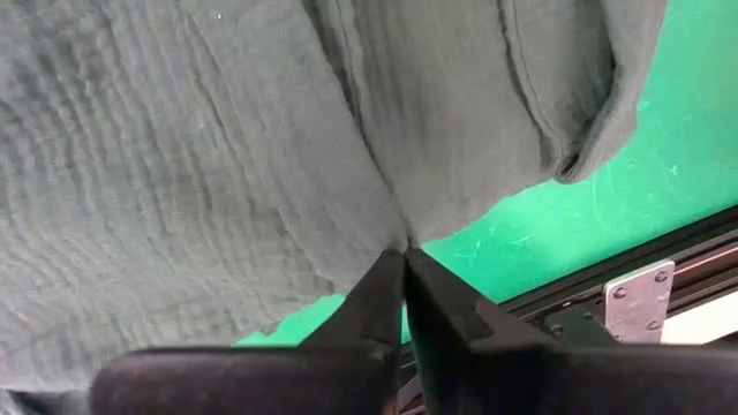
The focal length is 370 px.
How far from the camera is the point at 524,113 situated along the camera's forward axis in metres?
0.18

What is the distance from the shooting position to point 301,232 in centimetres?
18.3

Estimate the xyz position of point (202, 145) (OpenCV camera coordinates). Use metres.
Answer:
(-0.071, -0.026, 0.161)

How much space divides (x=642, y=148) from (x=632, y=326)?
144 mm

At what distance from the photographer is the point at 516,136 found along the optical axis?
0.610 ft

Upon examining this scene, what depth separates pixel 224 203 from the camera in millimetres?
175

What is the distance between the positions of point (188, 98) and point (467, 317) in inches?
5.42

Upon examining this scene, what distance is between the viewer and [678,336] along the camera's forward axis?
0.31m

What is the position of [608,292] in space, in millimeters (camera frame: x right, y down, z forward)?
(168, 59, 262)

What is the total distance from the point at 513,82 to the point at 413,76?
1.90 inches

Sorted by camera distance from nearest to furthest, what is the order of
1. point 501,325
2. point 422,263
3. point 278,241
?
point 501,325, point 422,263, point 278,241

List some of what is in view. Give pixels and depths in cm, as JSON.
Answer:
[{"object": "cloth", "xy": [173, 173], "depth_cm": 16.5}]

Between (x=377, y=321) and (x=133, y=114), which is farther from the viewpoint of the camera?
(x=133, y=114)

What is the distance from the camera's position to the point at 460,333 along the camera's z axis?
2.53 inches

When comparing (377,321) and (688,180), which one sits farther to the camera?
(688,180)

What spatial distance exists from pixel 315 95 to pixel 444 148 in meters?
0.07

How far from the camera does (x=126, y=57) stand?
0.14 metres

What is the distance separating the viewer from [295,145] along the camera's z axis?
0.16 meters
